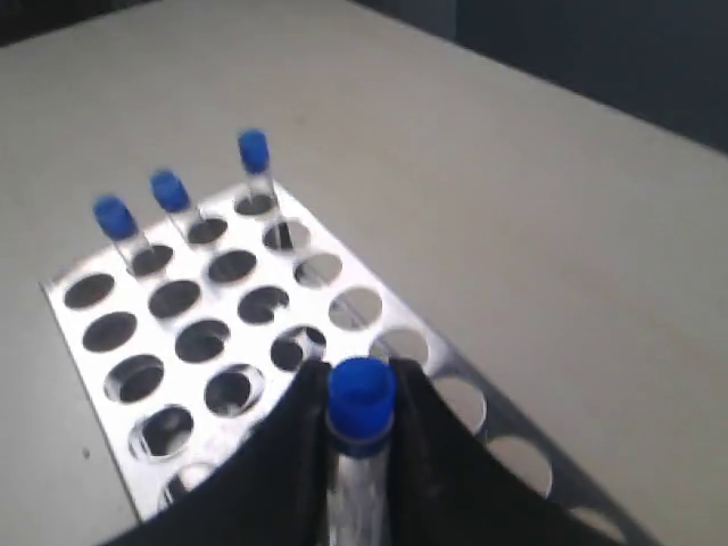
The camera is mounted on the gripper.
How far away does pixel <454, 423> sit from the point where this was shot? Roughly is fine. 9 centimeters.
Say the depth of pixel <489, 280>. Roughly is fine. 34 centimeters.
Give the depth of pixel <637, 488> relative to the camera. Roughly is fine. 24 centimeters.
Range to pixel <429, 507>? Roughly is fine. 7 centimeters.
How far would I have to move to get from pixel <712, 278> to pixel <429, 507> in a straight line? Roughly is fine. 32 centimeters.
